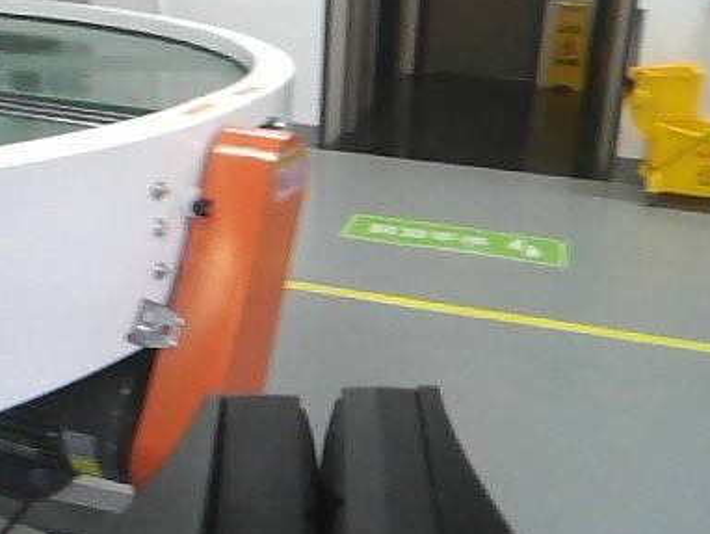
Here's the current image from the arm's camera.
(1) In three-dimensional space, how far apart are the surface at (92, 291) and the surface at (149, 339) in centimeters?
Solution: 10
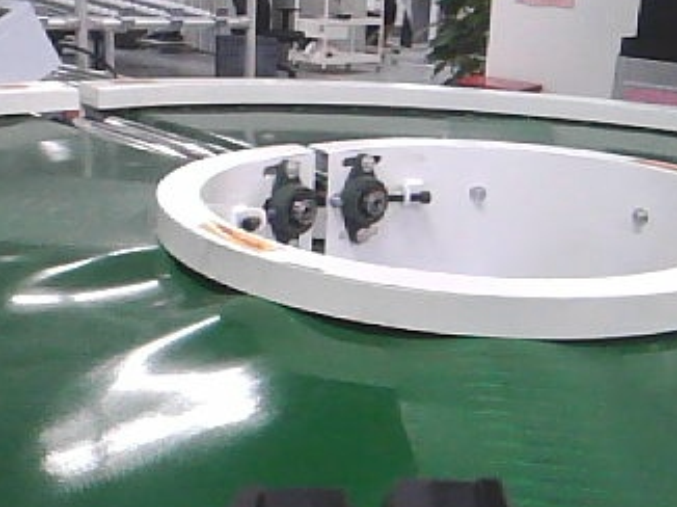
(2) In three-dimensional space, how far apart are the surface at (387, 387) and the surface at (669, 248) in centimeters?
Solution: 61
